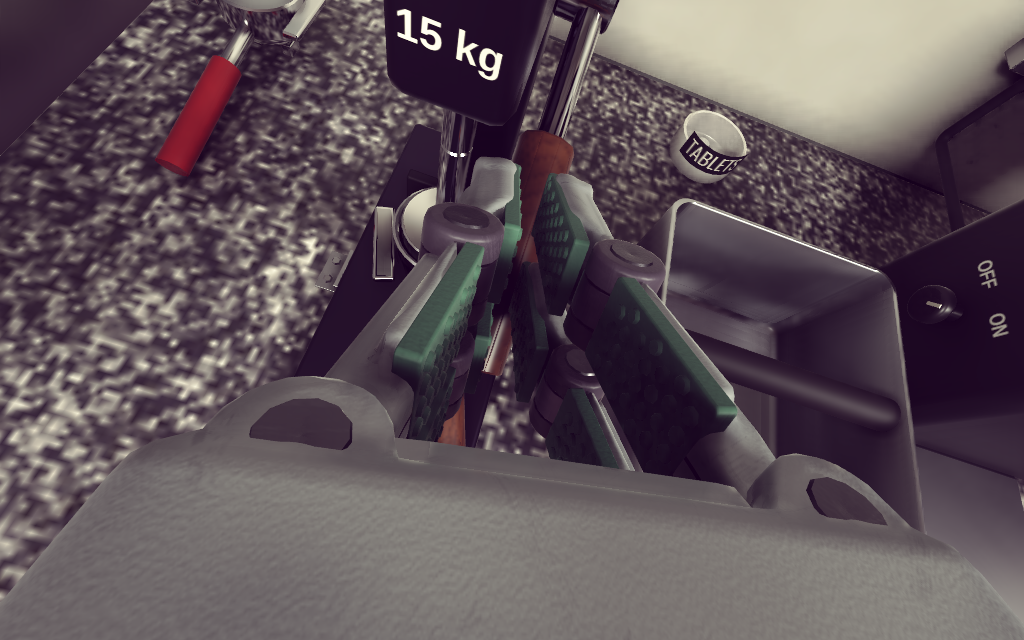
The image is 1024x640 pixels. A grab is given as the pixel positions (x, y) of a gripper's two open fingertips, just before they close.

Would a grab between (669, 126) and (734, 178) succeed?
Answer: Yes

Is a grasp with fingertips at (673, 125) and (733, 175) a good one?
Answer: Yes

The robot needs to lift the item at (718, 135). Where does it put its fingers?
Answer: [[668, 124], [736, 178]]

